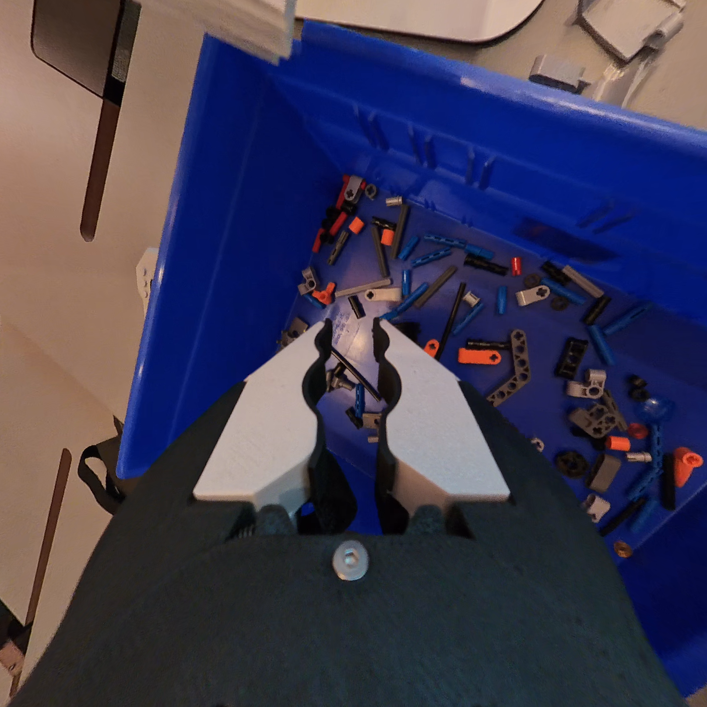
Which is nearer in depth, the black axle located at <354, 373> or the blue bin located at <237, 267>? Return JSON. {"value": "blue bin"}
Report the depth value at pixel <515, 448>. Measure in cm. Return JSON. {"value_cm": 7.2}
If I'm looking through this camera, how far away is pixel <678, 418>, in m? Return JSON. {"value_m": 0.156}
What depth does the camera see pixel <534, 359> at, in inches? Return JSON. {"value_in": 6.8}
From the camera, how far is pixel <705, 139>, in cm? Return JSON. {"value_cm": 6.5}
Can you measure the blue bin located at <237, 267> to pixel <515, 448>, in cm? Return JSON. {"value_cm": 14.7}
